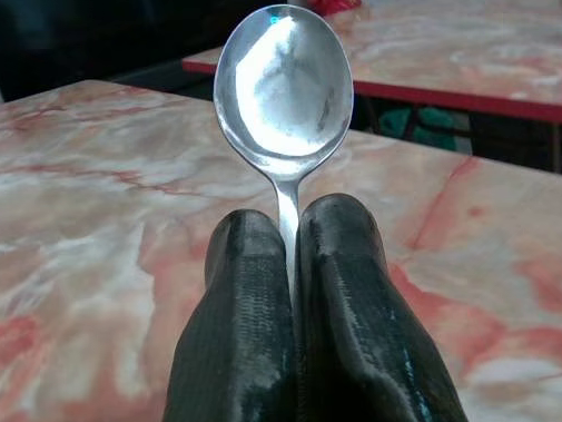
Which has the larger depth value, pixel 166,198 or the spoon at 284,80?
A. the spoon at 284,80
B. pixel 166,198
B. pixel 166,198
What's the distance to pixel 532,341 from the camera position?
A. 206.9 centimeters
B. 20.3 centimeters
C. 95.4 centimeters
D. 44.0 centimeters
B. 20.3 centimeters
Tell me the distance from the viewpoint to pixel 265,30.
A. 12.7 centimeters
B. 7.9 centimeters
A. 12.7 centimeters
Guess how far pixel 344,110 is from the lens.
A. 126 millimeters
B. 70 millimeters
A. 126 millimeters
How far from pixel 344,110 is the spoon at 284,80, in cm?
1.9 centimeters
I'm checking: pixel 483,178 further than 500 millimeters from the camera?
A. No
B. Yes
A. No
